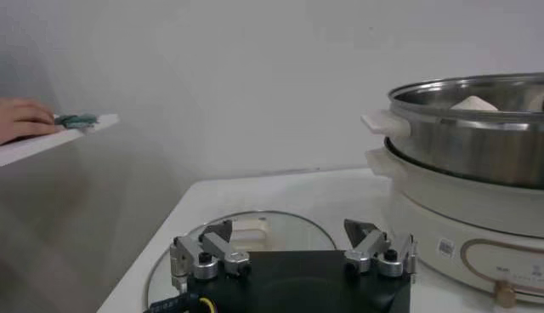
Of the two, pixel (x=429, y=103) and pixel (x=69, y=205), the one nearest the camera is pixel (x=429, y=103).
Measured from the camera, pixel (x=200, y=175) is 74.3 centimetres away.
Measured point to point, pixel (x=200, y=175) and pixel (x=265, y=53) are 35.3 centimetres apart.
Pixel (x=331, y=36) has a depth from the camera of 60.7 centimetres.
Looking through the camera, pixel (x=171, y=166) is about 73.9 centimetres away.
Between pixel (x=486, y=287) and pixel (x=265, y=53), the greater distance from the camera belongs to pixel (x=265, y=53).
